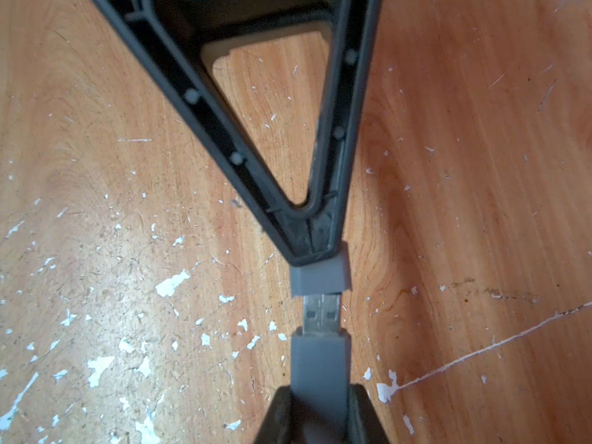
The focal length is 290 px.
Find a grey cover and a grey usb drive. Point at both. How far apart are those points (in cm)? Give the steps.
Grey cover: at (321, 276), depth ≈ 8.9 cm
Grey usb drive: at (321, 366), depth ≈ 9.3 cm
Difference across the image ≈ 2.7 cm
Depth difference = 9.3 - 8.9 = 0.4 cm
Total distance = sqrt(difference across the image^2 + depth difference^2) = sqrt(2.7^2 + 0.4^2) = 2.7 cm
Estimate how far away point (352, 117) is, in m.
0.074
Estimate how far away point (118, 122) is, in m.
0.197
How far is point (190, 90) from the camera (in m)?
0.068
